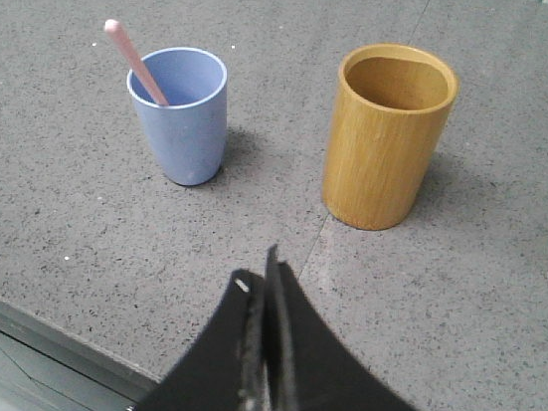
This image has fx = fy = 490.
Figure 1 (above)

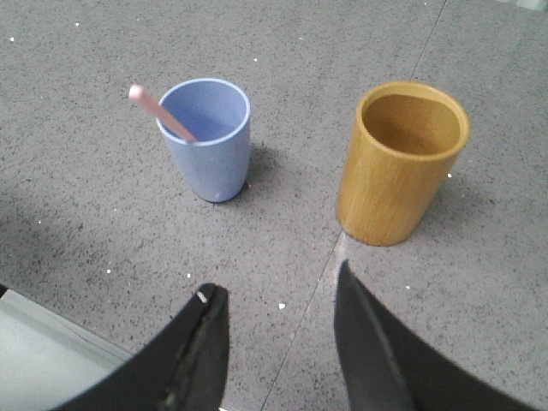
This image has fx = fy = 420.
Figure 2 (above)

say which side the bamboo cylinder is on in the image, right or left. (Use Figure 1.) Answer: Right
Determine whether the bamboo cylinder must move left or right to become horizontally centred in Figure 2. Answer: Left
